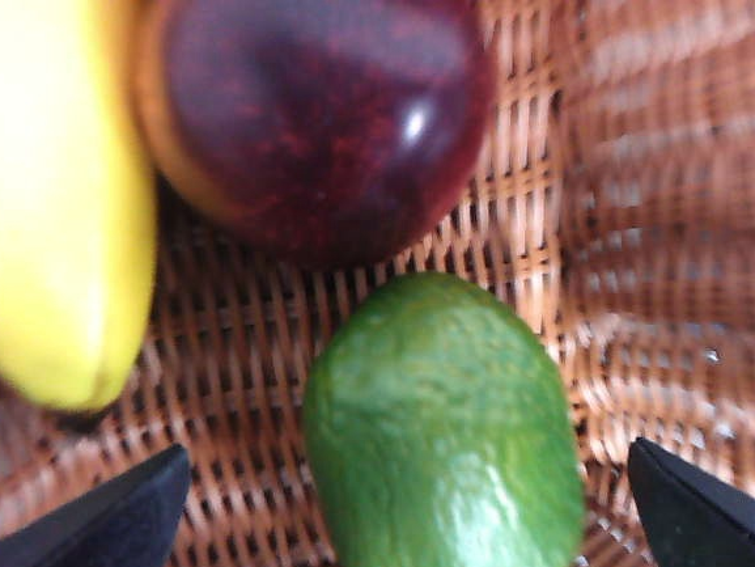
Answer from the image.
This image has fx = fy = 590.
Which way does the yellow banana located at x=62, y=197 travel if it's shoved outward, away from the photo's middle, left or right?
left

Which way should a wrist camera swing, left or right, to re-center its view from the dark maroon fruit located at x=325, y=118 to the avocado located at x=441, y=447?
right

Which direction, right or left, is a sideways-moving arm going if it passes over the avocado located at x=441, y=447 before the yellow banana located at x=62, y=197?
left

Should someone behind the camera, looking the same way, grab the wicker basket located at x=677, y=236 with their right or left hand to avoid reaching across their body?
right

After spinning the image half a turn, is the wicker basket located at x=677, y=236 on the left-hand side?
yes

